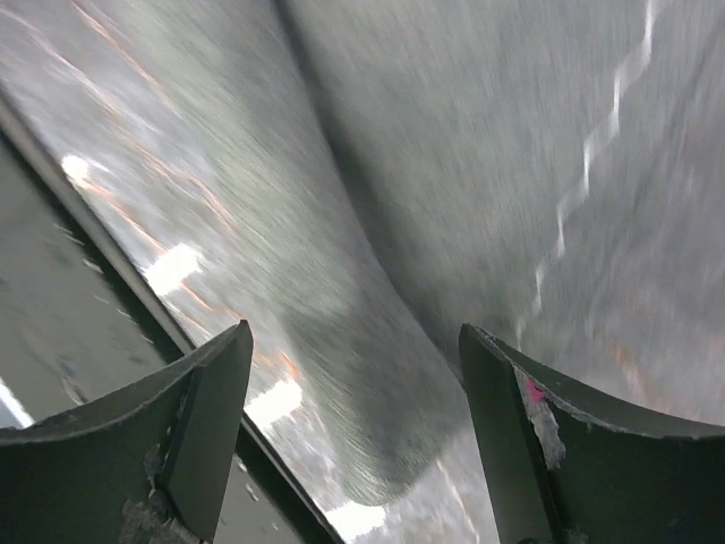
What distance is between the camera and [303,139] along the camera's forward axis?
18.2 centimetres

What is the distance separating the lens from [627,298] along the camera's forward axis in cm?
16.5

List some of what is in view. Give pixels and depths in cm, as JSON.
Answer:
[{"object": "napkin", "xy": [486, 169], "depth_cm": 16.7}]

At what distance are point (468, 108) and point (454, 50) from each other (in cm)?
2.1

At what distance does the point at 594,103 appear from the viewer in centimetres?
15.2

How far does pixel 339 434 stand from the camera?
214 millimetres

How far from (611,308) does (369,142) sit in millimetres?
113

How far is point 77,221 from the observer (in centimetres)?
23.1

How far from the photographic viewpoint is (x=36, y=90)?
215 mm

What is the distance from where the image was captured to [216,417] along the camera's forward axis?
0.11m

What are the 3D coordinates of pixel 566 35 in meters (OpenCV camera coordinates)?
(0.070, -0.081, 0.149)

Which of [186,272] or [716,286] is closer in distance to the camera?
[716,286]

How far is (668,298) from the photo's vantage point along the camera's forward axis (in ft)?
0.53

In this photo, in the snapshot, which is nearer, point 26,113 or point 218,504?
point 218,504

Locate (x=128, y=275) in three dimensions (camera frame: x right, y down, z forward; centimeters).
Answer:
(-12.1, 0.1, 23.1)

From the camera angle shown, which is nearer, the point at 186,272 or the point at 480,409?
the point at 480,409

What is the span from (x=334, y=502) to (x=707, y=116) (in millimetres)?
230

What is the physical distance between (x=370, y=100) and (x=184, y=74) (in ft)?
0.28
